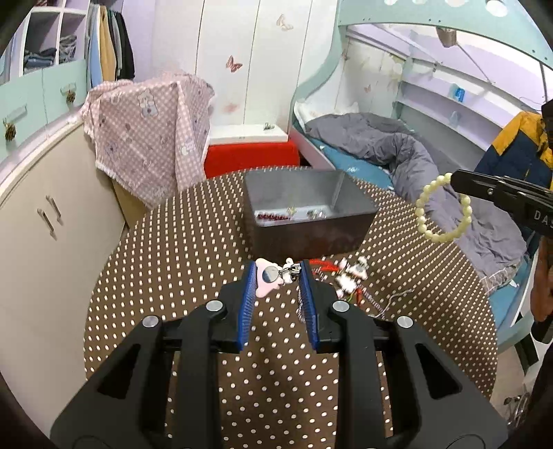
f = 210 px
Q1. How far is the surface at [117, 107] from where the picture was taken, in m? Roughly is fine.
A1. 0.63 metres

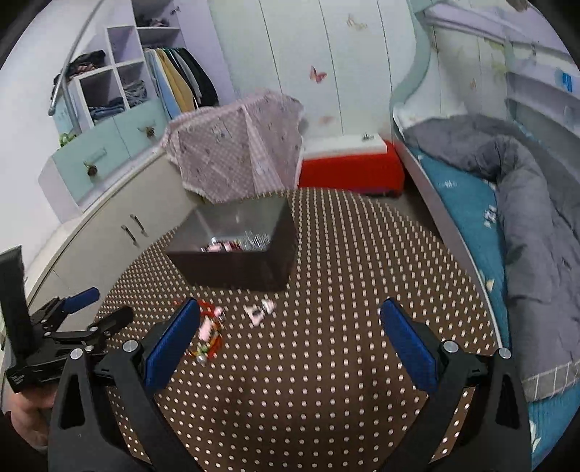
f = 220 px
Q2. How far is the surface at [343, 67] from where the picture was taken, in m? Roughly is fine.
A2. 1.17 metres

